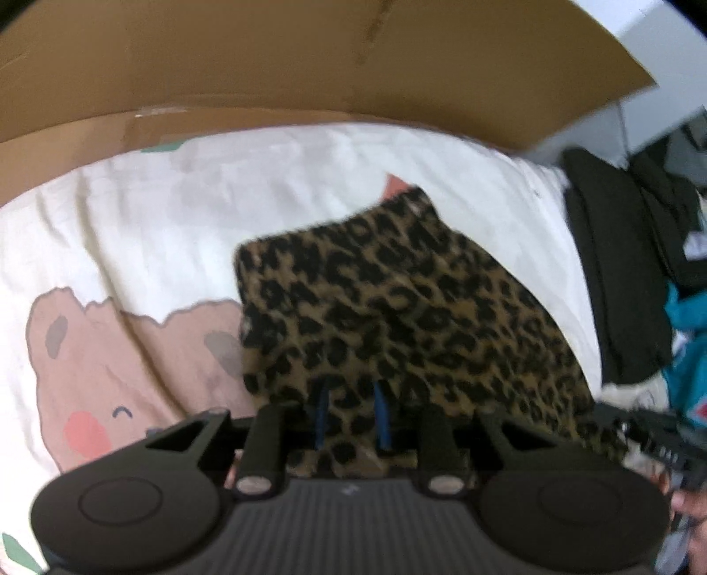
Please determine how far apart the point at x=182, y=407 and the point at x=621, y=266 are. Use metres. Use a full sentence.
The segment joining the point at x=182, y=407 and the point at x=621, y=266 has a length of 0.477 metres.
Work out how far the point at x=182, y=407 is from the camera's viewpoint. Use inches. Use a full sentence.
The distance from the camera to the point at x=182, y=407 is 7.3 inches.
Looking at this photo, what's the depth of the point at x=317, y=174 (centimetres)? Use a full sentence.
Measured from the camera, the point at x=317, y=174 is 23.7 centimetres away.
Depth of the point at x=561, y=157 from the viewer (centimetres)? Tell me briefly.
The point at x=561, y=157 is at a depth of 32.1 centimetres.
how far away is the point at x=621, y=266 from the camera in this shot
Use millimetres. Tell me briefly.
The point at x=621, y=266 sits 300 millimetres from the camera.
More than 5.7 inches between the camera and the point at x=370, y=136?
yes
